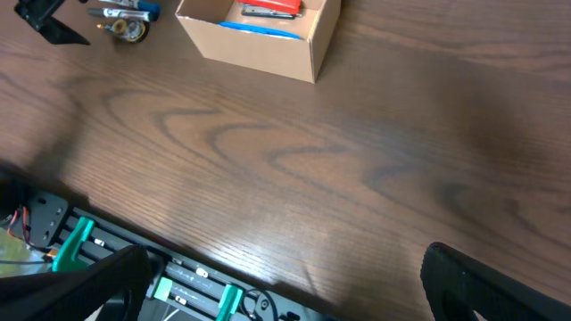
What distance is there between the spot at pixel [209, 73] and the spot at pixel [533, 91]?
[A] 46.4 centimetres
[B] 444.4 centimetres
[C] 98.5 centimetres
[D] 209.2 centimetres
A
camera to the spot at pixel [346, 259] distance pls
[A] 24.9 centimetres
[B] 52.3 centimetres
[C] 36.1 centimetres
C
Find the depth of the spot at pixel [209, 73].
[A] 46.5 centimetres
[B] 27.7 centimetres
A
